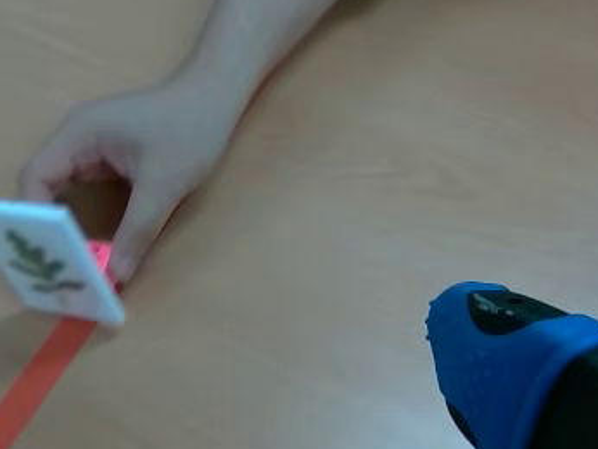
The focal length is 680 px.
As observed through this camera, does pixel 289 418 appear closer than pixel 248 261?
Yes

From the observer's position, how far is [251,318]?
0.385 meters

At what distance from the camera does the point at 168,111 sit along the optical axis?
37.7cm

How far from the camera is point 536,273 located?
0.415 m

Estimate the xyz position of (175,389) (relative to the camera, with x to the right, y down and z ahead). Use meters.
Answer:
(-0.067, 0.089, 0.356)

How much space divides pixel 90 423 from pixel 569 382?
30.3 centimetres

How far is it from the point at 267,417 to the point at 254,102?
22.8 centimetres

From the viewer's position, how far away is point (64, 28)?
0.521 meters

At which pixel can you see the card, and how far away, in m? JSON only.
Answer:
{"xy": [42, 261], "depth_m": 0.330}

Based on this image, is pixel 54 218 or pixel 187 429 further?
pixel 187 429

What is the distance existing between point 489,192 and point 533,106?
0.085 meters

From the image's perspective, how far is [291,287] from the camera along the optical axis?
1.306 feet

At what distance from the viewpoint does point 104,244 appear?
0.379 meters

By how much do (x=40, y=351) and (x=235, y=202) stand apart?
151 mm

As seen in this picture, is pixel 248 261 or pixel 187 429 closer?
pixel 187 429

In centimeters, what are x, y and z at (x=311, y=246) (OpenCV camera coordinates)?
(0.7, 1.4, 41.6)

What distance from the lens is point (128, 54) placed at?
50.6 centimetres

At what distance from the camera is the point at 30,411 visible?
342 mm
